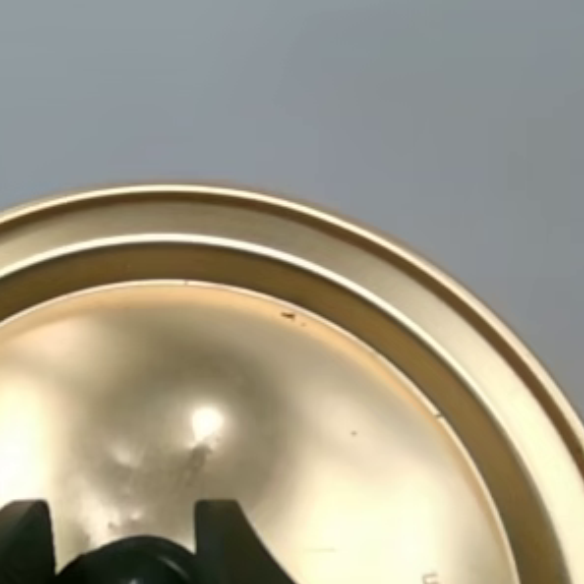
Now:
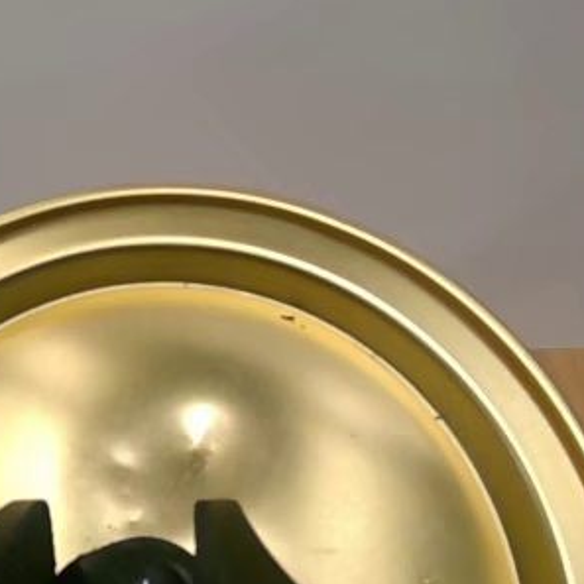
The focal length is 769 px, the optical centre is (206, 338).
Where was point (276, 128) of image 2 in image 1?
[512, 288]
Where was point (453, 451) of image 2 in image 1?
moved
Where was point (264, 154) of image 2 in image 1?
[497, 308]
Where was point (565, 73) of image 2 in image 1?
out of view
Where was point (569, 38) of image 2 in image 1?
out of view
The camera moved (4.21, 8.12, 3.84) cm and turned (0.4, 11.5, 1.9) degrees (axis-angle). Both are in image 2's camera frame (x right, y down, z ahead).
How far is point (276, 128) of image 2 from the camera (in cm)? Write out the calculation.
Same point in image 1: (512, 288)
Lens distortion: small
With the camera's turn undone = (512, 288) rotated by (-0.4, -11.5, -1.9) degrees = (343, 289)
Parallax in y = 289 − 128 = 161 px
Pixels from centre = 289 − 338 = -49 px
Depth = (focal length × move down − pixels from centre × move ahead) ÷ parallax = (769 × 8.12 − (-49) × 3.84) ÷ 161 = (6244.28 − (-188.16)) ÷ 161 = 6432.44 ÷ 161 = 40.0 cm
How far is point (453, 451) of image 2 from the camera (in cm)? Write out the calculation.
Same point in image 1: it moved, so can't triangulate
Estimated depth ≈ 14.9 cm
